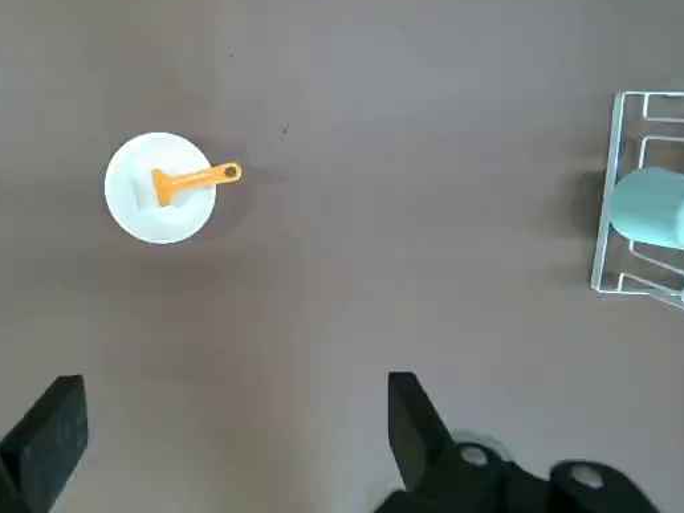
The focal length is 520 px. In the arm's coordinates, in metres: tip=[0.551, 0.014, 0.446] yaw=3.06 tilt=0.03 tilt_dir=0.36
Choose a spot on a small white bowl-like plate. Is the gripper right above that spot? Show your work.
Small white bowl-like plate: pixel (137, 211)
Going straight down, the gripper lands at: (275, 194)
Gap right in the picture ≈ -0.152 m
Gap up in the picture ≈ -0.015 m
Picture right, in the arm's axes = (cos(yaw), sin(yaw)) = (cos(3.06), sin(3.06)) = (-0.997, 0.082)
Picture up, in the arm's axes = (-sin(yaw), cos(yaw)) = (-0.082, -0.997)
Move = gap right × picture right + gap up × picture up = -0.152 × (-0.997, 0.082) + (-0.015) × (-0.082, -0.997) = (0.153, 0.002) m
Goal = tip + move = (0.551, 0.014) + (0.153, 0.002) = (0.704, 0.016) m
Distance to move = √(0.153² + 0.002²) = 0.153 m
Lined up (within 0.02 m)? 0.153 ≥ 0.02, so no
